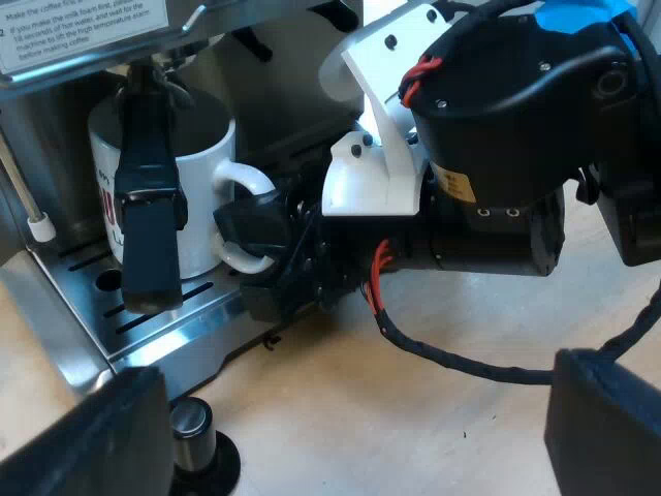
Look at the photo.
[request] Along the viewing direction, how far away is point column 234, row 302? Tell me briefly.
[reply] 39.7 centimeters or so.
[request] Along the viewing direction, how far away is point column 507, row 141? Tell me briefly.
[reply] 22.1 centimeters or so.
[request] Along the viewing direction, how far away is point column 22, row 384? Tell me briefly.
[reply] 40.6 centimeters or so.
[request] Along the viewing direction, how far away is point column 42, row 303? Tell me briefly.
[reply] 38.6 centimeters or so.
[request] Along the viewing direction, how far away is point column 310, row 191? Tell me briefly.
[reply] 32.4 centimeters or so.
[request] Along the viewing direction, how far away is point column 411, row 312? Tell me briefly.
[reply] 47.4 centimeters or so.
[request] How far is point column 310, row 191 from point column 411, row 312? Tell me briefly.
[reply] Looks like 18.1 centimeters.
